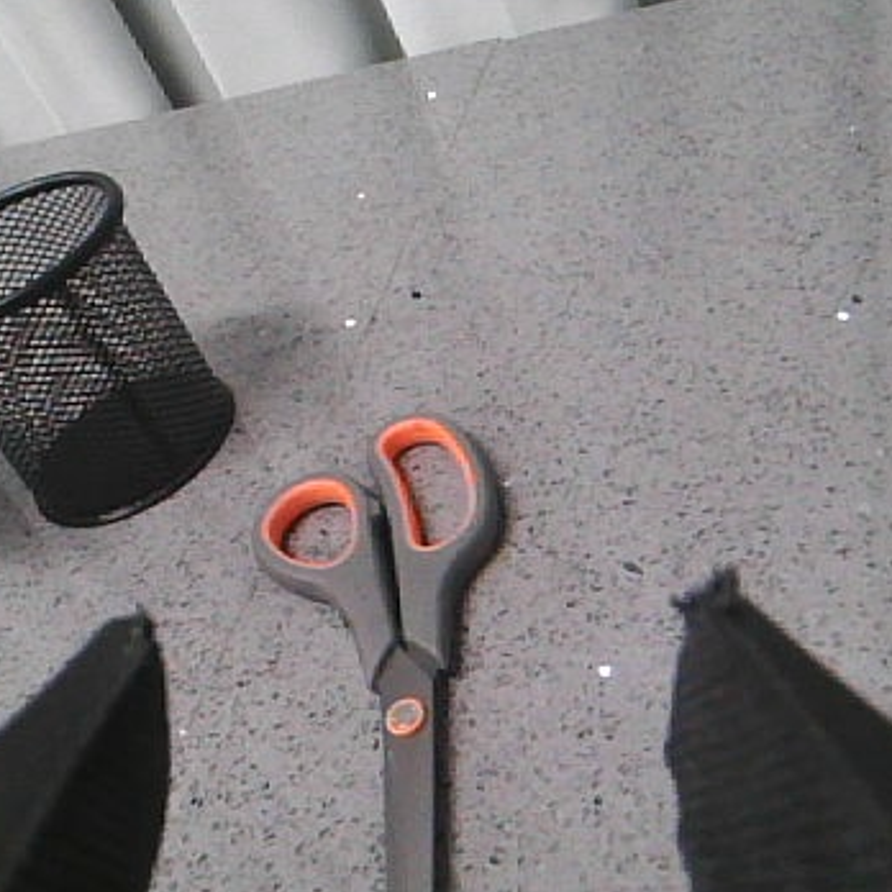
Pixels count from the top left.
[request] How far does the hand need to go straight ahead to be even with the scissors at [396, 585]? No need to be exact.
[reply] About 0.22 m, forward only.
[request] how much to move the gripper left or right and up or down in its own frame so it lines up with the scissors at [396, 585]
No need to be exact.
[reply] It's 0.01 m left and 0.12 m down.
